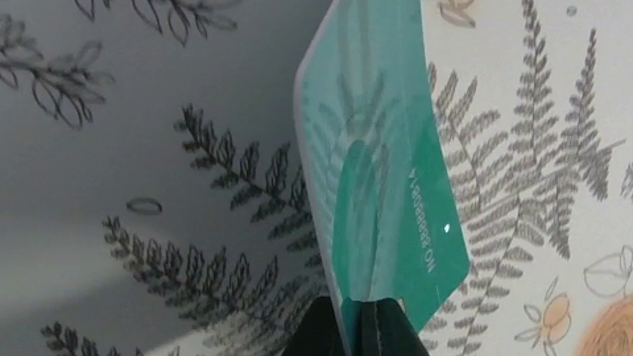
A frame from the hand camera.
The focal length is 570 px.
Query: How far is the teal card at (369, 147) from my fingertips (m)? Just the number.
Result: 0.031
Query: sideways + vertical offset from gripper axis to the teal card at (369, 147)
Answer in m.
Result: 0.002 to the right and 0.025 up
